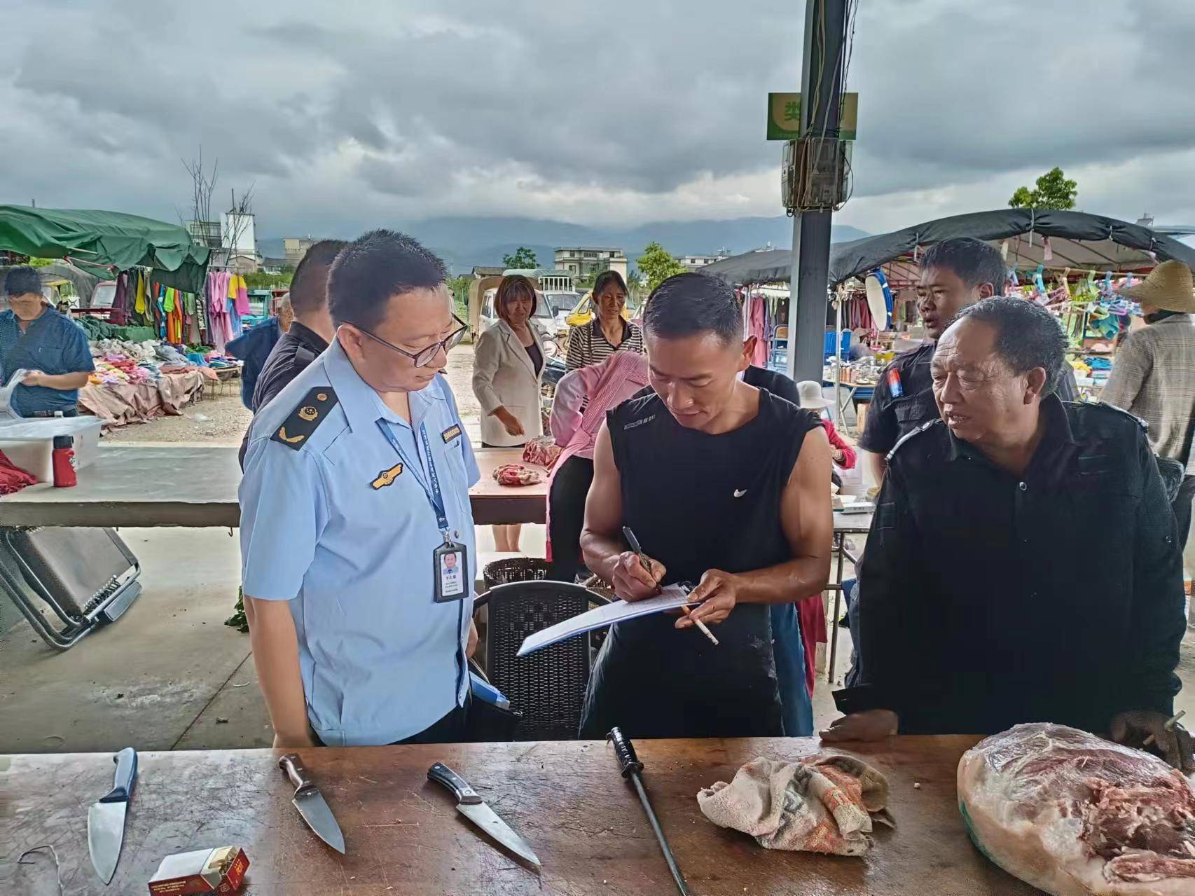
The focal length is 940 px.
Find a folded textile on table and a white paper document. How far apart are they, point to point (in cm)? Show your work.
Folded textile on table: at (802, 804), depth ≈ 107.7 cm
White paper document: at (605, 616), depth ≈ 131.0 cm
Offset in the image plane ≈ 28.2 cm
Depth offset = 131.0 - 107.7 = 23.3 cm
Distance = √(offset in the image plane² + depth offset²) = √(28.2² + 23.3²) = 36.6 cm
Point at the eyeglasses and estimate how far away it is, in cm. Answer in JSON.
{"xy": [428, 352], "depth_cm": 131.0}
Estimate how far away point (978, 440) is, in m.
1.312
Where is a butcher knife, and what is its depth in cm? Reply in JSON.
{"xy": [111, 816], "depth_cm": 108.2}
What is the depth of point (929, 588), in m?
1.374
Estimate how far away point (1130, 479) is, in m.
1.249
